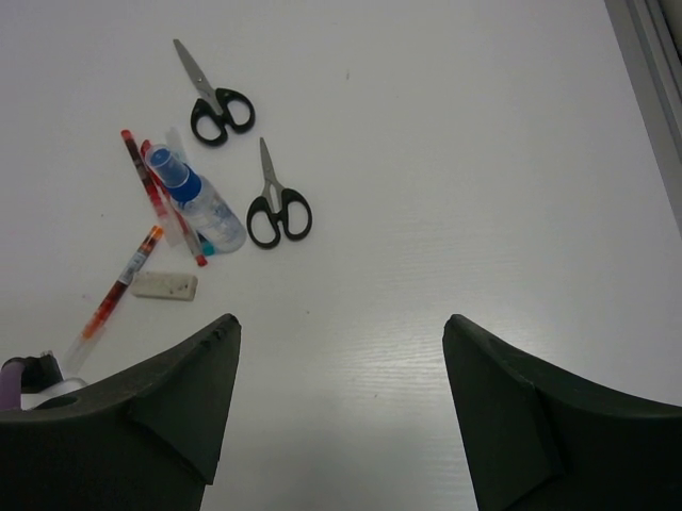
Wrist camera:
Prompt: Camera distance of the spot at pixel (106, 263) (meters)?
Response: 0.374 metres

Prompt: Measure how far the spot at pixel (106, 263) and the spot at pixel (274, 152) are from each other. In meters, please.
Response: 0.183 metres

Prompt: camera to the spot at pixel (16, 79) distance pls
In meters, please.
Response: 0.458 metres

Prompt: How far does the camera sit from the spot at pixel (257, 106) (meters)?
Response: 0.418 metres

Prompt: How far does the camera sit from the spot at pixel (274, 152) (meters)?
Response: 0.399 metres

